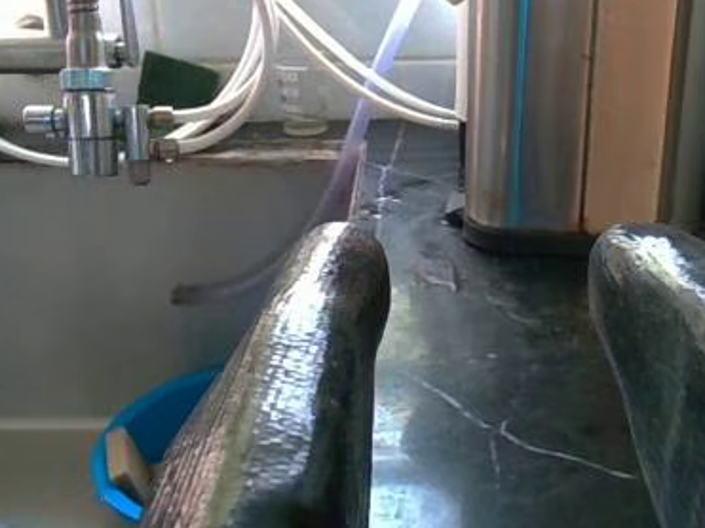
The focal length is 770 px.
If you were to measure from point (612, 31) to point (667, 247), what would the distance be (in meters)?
0.24

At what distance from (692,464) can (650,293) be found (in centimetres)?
1.9

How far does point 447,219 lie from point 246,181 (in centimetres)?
19.0

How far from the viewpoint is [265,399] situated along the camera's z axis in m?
0.06

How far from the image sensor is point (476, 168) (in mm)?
343

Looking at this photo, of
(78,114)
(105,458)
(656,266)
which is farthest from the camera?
(105,458)

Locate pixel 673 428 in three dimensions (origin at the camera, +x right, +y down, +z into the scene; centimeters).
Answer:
(3.2, 1.7, 7.6)

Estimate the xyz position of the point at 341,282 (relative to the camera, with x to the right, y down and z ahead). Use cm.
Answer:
(-0.1, 0.2, 8.1)

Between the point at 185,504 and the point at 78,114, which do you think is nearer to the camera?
the point at 185,504

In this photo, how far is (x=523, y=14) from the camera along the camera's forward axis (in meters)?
0.30

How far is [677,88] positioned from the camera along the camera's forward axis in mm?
302

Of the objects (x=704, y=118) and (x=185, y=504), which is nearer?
(x=185, y=504)

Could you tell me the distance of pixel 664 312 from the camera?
7.7cm

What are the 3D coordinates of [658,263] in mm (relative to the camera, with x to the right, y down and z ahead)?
(34, 0, 83)

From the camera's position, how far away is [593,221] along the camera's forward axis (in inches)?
12.93

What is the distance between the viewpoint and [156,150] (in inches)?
15.33

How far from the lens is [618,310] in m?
0.09

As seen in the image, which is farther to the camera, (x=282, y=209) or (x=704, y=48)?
(x=282, y=209)

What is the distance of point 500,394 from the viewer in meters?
0.24

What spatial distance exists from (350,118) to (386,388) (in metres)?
0.33

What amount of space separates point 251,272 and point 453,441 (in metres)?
0.35

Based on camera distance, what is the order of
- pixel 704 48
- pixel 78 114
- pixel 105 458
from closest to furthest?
1. pixel 704 48
2. pixel 78 114
3. pixel 105 458

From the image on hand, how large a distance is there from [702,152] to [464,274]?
117 mm
